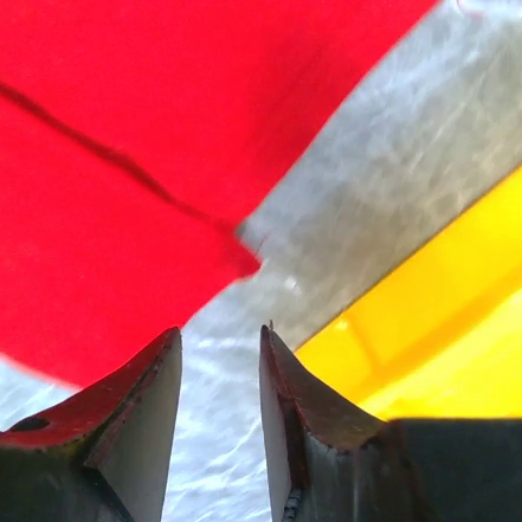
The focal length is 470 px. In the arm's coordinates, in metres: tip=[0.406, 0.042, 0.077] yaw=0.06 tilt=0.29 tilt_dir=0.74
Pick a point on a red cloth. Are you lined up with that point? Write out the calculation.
Red cloth: at (6, 233)
Spot straight below the gripper: (191, 235)
Offset right in the image ≈ -0.071 m
Offset up in the image ≈ 0.011 m
Image right, in the arm's axes = (cos(yaw), sin(yaw)) = (cos(0.06), sin(0.06)) = (0.998, 0.060)
Image up, in the arm's axes = (-sin(yaw), cos(yaw)) = (-0.060, 0.998)
Move = offset right × image right + offset up × image up = -0.071 × (0.998, 0.060) + 0.011 × (-0.060, 0.998) = (-0.072, 0.007) m
New position = tip + move = (0.406, 0.042) + (-0.072, 0.007) = (0.334, 0.049) m
Distance to move = √((-0.072)² + 0.007²) = 0.072 m
Lined up (within 0.02 m)? 0.072 ≥ 0.02, so no
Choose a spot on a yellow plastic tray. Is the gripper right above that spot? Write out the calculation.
Yellow plastic tray: at (484, 326)
Spot straight below the gripper: (191, 235)
Offset right in the image ≈ 0.104 m
Offset up in the image ≈ -0.020 m
Image right, in the arm's axes = (cos(yaw), sin(yaw)) = (cos(0.06), sin(0.06)) = (0.998, 0.060)
Image up, in the arm's axes = (-sin(yaw), cos(yaw)) = (-0.060, 0.998)
Move = offset right × image right + offset up × image up = 0.104 × (0.998, 0.060) + (-0.020) × (-0.060, 0.998) = (0.105, -0.014) m
New position = tip + move = (0.406, 0.042) + (0.105, -0.014) = (0.511, 0.028) m
Distance to move = √(0.105² + (-0.014)²) = 0.106 m
Lined up (within 0.02 m)? 0.106 ≥ 0.02, so no
